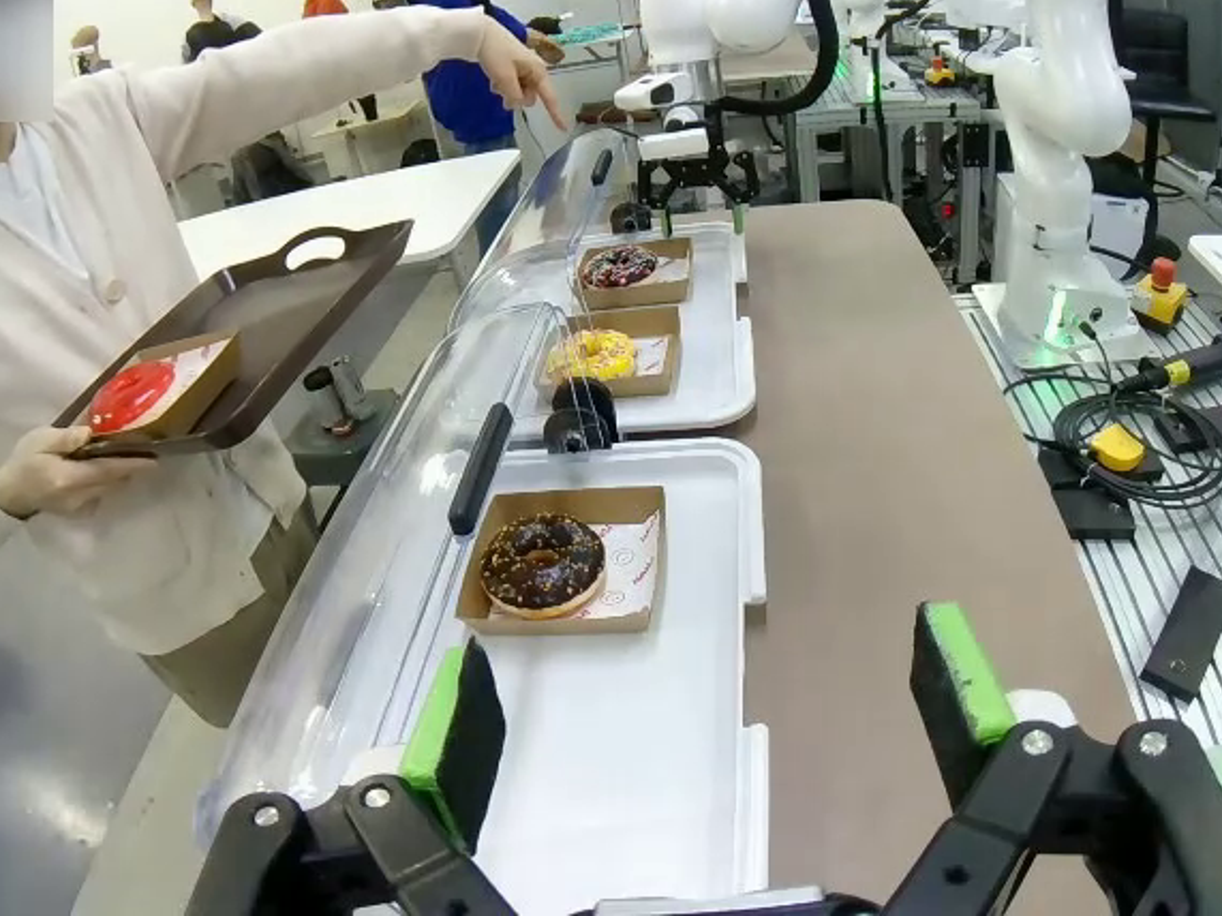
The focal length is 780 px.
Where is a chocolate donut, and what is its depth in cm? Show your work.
Position in the image: (544, 561)
Endpoints: (482, 566), (604, 566)
Size in pixels = 604 − 482 = 122 px
True size ≈ 9.2 cm
Depth = focal length × true size ÷ size in pixels = 780 × 9.2 ÷ 122 = 58.8 cm
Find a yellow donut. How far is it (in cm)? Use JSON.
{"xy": [593, 354], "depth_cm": 78.1}
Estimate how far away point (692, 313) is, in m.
0.860
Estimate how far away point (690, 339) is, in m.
0.816
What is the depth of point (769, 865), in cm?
37.8
